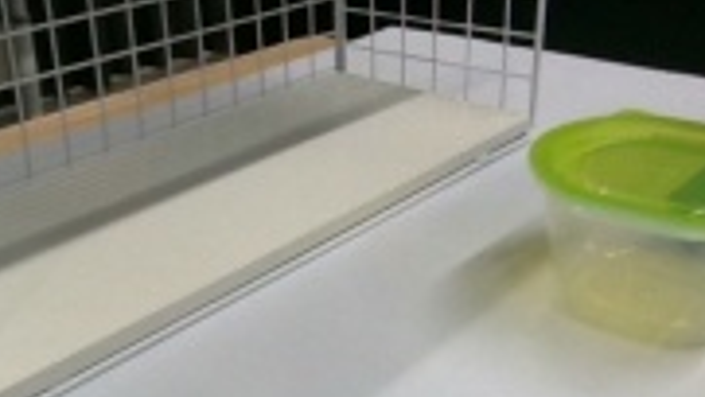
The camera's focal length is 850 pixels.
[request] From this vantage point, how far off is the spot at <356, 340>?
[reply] 0.339 metres
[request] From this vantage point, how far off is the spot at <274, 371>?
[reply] 0.318 metres
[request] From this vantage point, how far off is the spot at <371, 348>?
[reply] 0.334 metres
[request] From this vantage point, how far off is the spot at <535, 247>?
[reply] 0.412 metres
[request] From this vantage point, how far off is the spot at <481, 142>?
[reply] 0.496 metres
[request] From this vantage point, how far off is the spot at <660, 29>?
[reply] 0.750 metres
